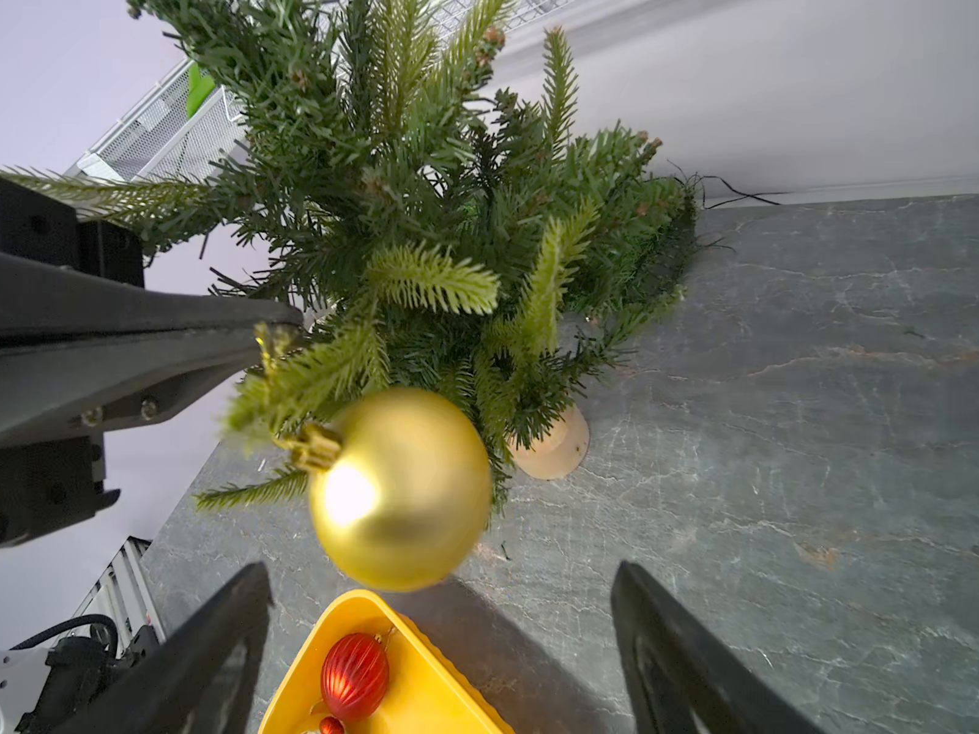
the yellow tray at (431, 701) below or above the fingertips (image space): below
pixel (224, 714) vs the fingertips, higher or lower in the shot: lower
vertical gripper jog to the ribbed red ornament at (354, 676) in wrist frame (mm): 279 down
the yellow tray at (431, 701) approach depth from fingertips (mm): 122
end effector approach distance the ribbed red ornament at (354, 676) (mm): 128
